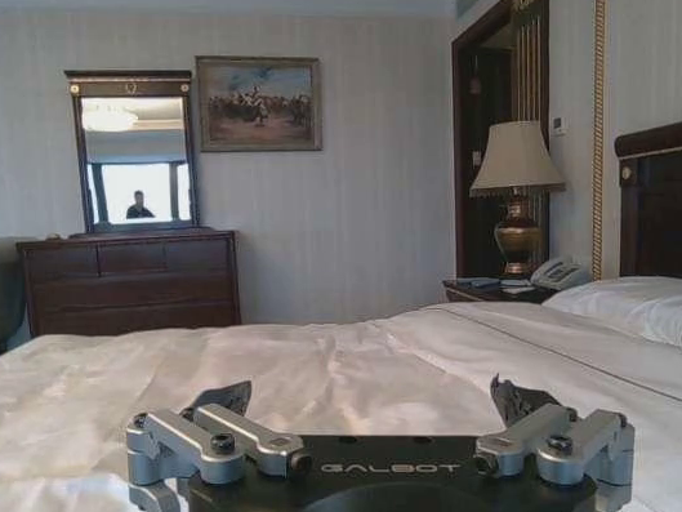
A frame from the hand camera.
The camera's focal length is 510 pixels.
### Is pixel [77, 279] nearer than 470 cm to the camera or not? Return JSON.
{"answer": true}

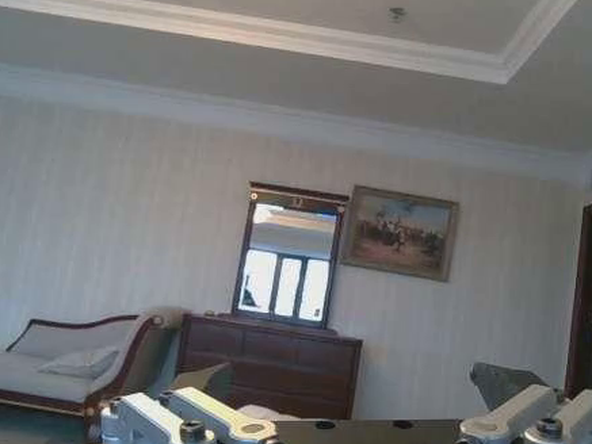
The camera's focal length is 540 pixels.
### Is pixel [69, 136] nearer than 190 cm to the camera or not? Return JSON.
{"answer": false}

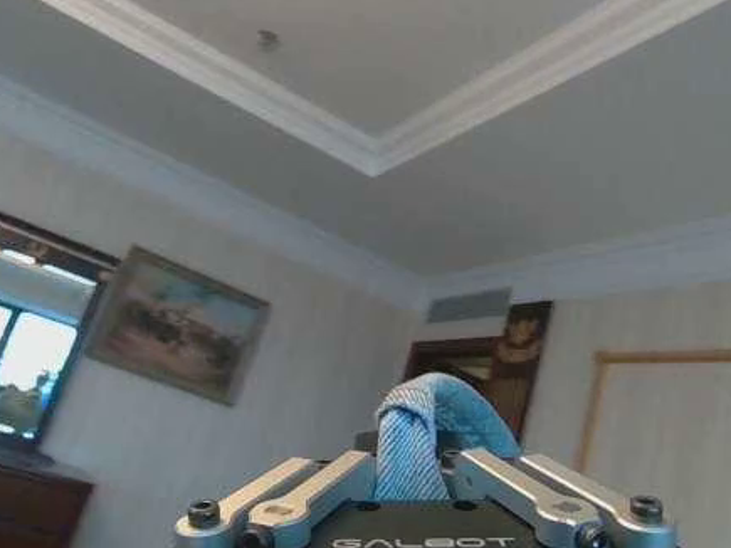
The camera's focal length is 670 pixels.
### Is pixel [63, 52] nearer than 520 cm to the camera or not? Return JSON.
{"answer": true}

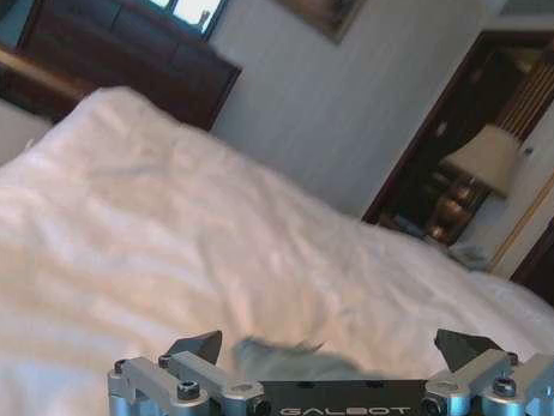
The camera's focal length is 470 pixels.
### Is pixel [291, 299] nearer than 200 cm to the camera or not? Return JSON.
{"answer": true}

